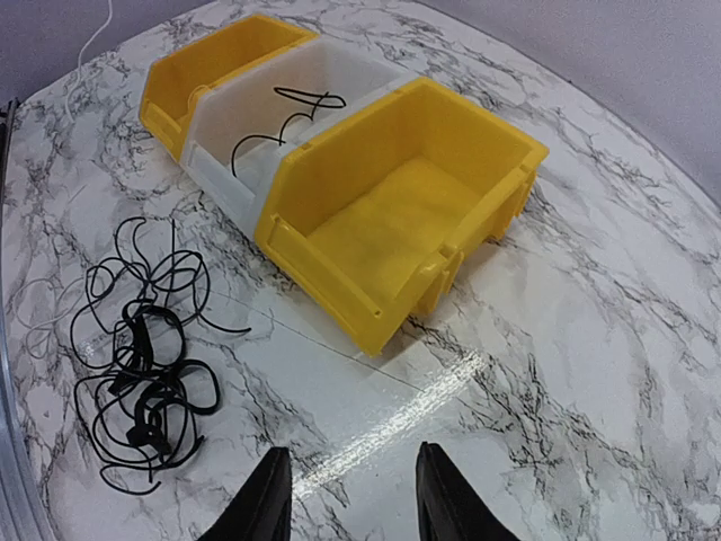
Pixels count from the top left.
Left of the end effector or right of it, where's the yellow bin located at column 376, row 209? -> Confirmed: right.
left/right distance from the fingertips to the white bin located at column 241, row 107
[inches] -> It's 3.8 inches to the left.
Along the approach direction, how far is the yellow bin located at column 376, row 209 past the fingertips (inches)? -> That'd be 9.3 inches.
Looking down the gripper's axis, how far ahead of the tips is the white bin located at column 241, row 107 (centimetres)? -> About 28.3 centimetres, forward only.
